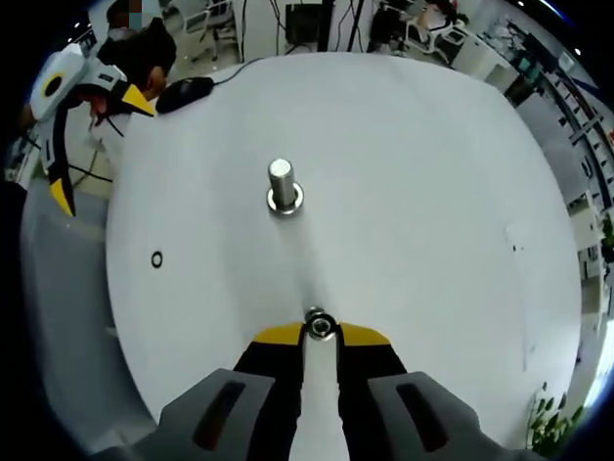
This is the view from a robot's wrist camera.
does the spot at pixel 470,166 sit closer to the lens than the spot at pixel 367,61 does
Reply YES or NO.

YES

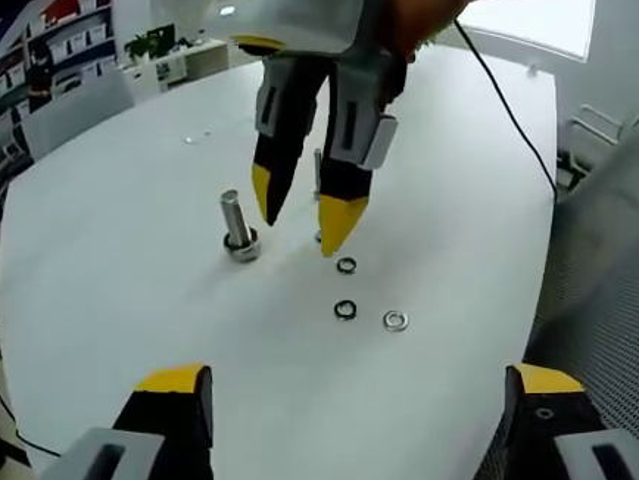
does the spot at pixel 513,150 sit closer to the lens than the spot at pixel 117,243 does
Reply YES or NO.

NO

